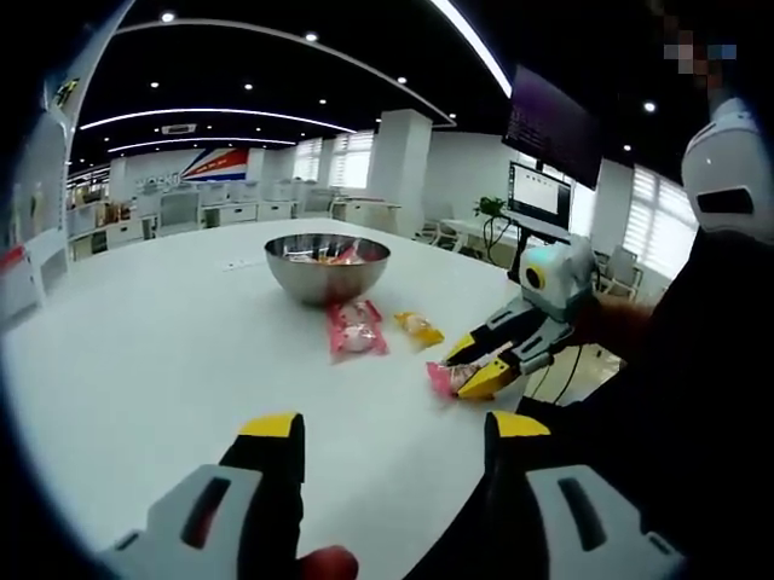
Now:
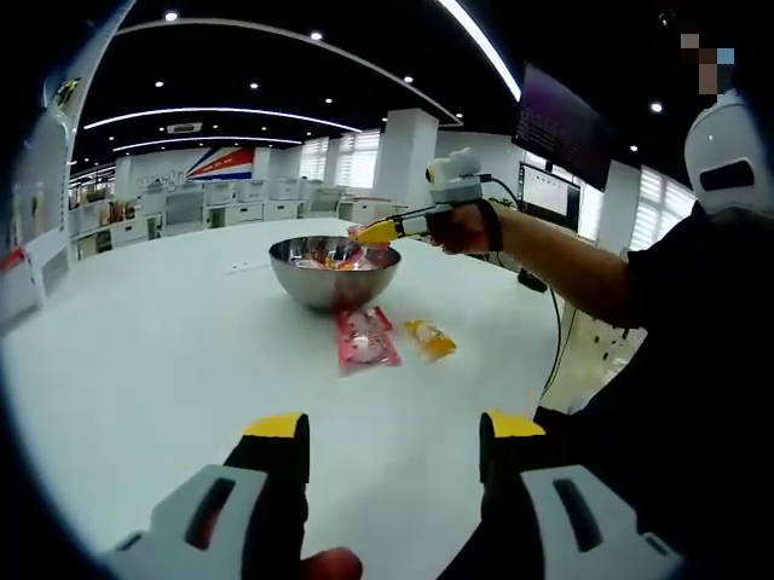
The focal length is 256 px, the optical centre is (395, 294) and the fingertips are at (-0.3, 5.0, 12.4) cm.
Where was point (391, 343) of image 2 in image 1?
[381, 334]
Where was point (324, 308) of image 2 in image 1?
[317, 302]
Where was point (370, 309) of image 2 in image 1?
[361, 302]
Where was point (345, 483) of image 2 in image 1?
[341, 481]
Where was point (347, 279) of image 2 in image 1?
[339, 273]
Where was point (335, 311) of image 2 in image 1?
[327, 304]
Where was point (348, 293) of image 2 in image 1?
[340, 286]
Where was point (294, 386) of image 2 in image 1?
[288, 378]
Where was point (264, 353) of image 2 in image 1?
[259, 345]
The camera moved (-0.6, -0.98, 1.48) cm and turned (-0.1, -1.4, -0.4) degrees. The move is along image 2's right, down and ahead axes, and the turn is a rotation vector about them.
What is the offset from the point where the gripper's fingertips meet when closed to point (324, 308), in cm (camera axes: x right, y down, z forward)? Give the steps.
In image 1: (317, 302)
Lens distortion: small
Without the rotation = (317, 302) rotated by (0.1, 1.4, 0.4) degrees = (324, 301)
Parallax in y = 301 - 308 = -7 px, too small to triangulate
Depth by eye: about 33.9 cm
Right of the camera: about -9.6 cm
Down from the camera: about 1.9 cm
Offset = (right, down, depth) - fingertips = (-9.6, 1.9, 33.9) - (-0.3, 5.0, 12.4) = (-9.3, -3.1, 21.5) cm
Would the fingertips close on that exact spot? no
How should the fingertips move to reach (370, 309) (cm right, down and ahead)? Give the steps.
In image 1: (361, 302)
Lens distortion: small
Without the rotation = (361, 302) rotated by (0.1, 1.4, 0.4) degrees = (367, 301)
Parallax in y = 301 - 309 = -8 px, too small to triangulate
Depth by eye: about 36.7 cm
Right of the camera = (x - centre x) * depth / focal length = (370 - 395) * 36.7 / 256 = -3.6 cm
Down from the camera = (y - centre y) * depth / focal length = (309 - 294) * 36.7 / 256 = 2.2 cm
Offset = (right, down, depth) - fingertips = (-3.6, 2.2, 36.7) - (-0.3, 5.0, 12.4) = (-3.3, -2.8, 24.3) cm
Would the fingertips close on that exact spot? no
